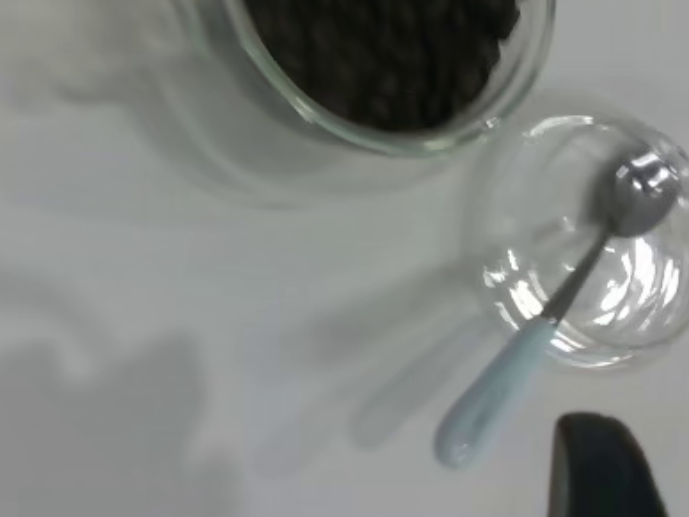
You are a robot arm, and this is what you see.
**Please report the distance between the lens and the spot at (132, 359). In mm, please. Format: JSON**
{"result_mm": 301}

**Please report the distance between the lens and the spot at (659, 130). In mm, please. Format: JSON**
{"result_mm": 375}

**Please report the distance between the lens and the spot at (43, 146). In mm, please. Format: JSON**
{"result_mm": 293}

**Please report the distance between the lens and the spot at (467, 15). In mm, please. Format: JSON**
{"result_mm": 264}

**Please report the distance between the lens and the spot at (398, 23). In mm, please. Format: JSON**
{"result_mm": 261}

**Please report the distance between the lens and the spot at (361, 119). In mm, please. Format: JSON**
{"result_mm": 248}

